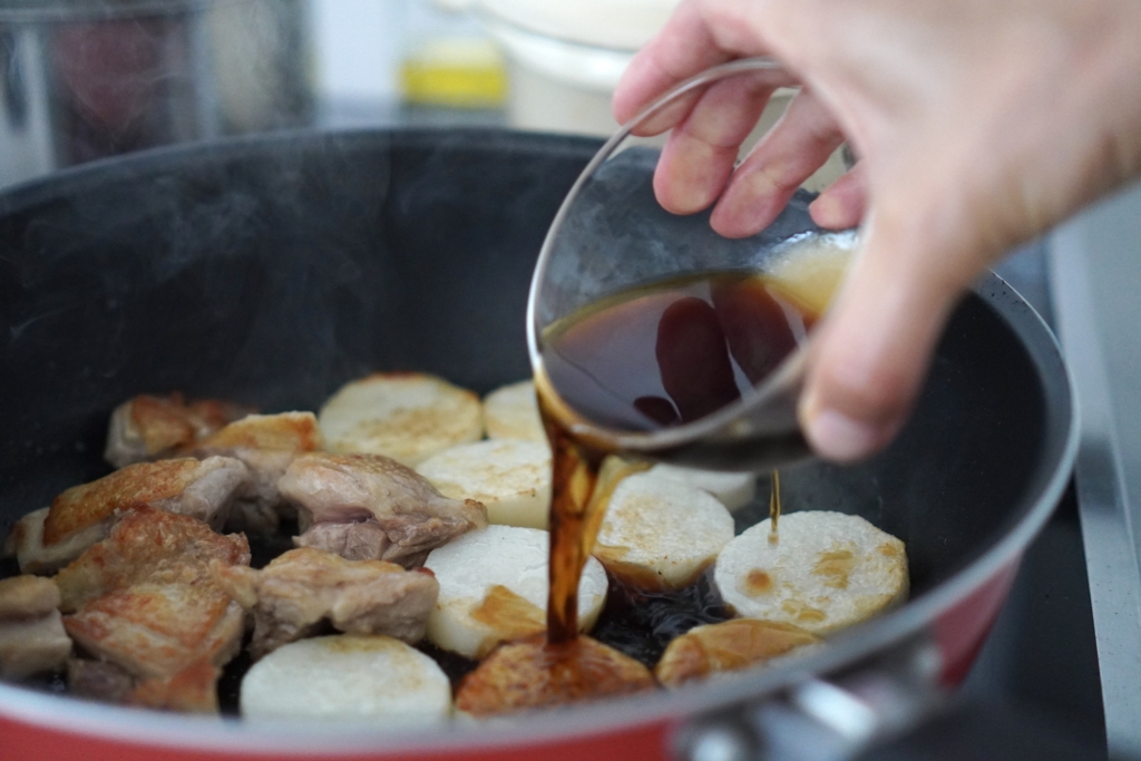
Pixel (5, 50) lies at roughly 20.8 inches from the camera.
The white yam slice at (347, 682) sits 14.5 inches from the camera.
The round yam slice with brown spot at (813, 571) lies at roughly 16.2 inches from the camera.
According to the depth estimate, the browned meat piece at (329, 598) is 14.9 inches from the camera.
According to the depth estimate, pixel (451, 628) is 15.7 inches from the camera.
